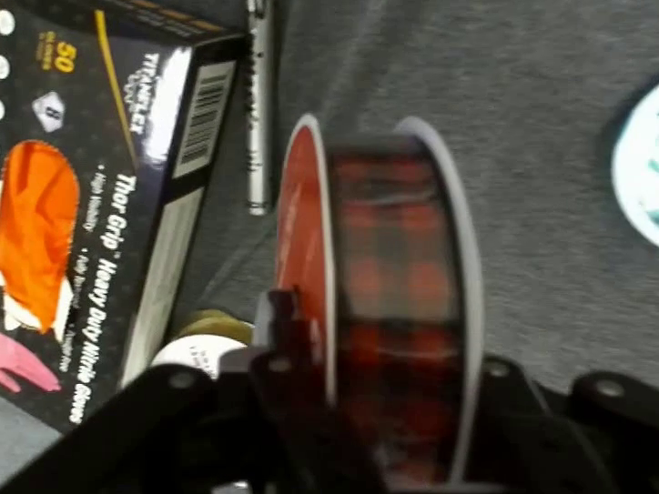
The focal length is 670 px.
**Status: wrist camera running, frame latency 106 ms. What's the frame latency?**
The frame latency is 106 ms.

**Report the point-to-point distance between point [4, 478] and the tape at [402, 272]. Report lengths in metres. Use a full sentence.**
Between point [4, 478] and the tape at [402, 272], the distance is 0.488 metres.

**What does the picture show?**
A black gripper is at a spool of red and black plaid ribbon above a grey surface, with a box of nitrile gloves and a silver pen-like object nearby.

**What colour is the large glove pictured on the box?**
Bright orange

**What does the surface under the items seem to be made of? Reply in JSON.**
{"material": "fabric"}

